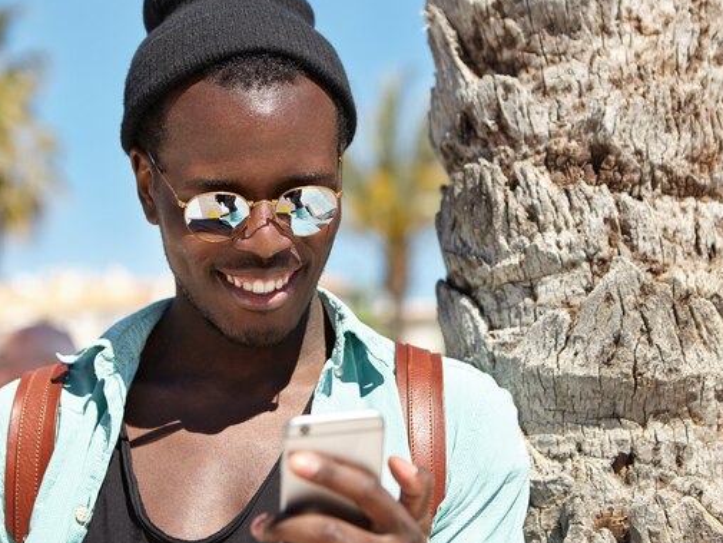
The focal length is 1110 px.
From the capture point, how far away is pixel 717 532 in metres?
2.27

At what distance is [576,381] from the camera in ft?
7.88

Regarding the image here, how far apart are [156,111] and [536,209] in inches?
34.2

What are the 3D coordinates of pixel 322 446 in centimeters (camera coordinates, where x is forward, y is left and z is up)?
(157, 5, -25)

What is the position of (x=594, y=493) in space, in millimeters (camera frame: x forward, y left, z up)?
(2385, -499, -475)

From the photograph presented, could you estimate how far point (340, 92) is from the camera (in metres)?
2.32

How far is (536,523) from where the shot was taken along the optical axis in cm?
243

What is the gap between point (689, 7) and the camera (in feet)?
8.35

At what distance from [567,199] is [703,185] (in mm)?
306

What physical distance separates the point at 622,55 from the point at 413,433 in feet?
3.25

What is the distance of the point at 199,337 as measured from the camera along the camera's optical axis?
2474 mm

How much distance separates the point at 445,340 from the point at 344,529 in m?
1.25

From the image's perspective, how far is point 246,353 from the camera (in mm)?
2423

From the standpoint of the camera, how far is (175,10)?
2.51 metres

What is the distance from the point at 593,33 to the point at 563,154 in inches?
10.9

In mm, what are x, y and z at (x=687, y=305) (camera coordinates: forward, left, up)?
(2399, -701, -74)

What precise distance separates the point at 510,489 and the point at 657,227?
70 centimetres

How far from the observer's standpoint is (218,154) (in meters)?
2.17
